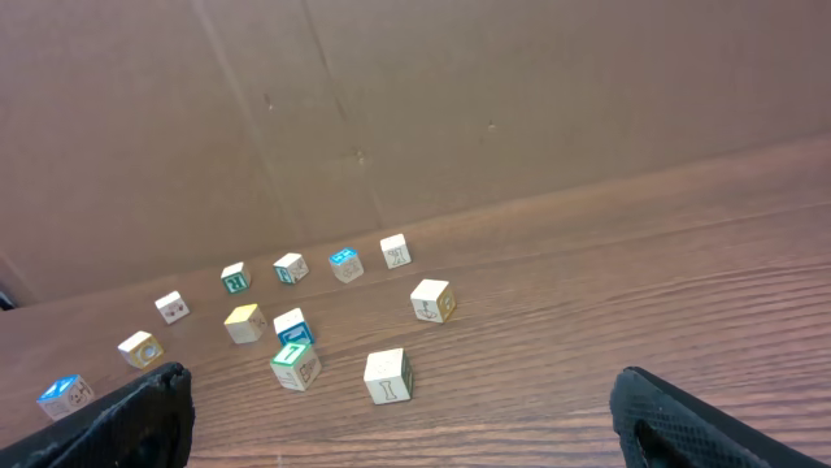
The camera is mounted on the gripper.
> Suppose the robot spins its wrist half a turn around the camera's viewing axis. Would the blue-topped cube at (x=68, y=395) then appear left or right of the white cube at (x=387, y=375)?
right
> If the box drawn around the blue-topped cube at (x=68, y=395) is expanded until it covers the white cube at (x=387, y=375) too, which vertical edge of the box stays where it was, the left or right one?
left
